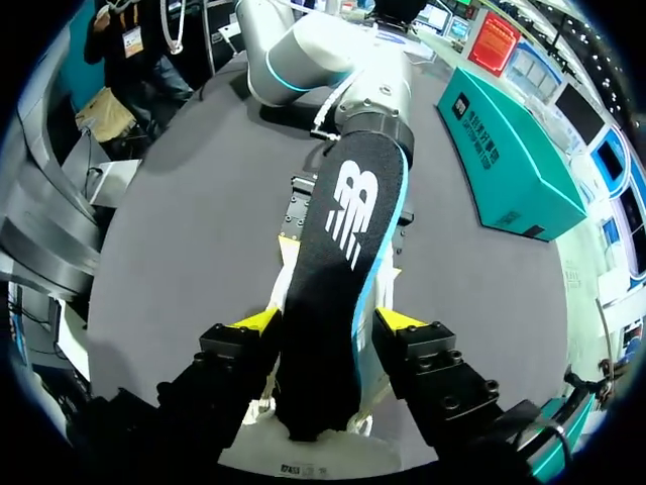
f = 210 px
(1) i need the depth for the spot at pixel <185, 106>
A rough figure will do. Say it as you would aloud.
Solution: fourteen inches
(2) Estimate how far from the lens the spot at pixel <341, 237> is. A rough figure will do. Say it as you would aloud.
Solution: five inches
(3) what's the real distance the spot at pixel <185, 106> to the spot at pixel <313, 169>
A rough figure will do. Say it as you would aloud.
Solution: fifteen inches
(4) The spot at pixel <313, 169> — depth? A rough figure will do. Say it as you would aloud.
Solution: twelve inches
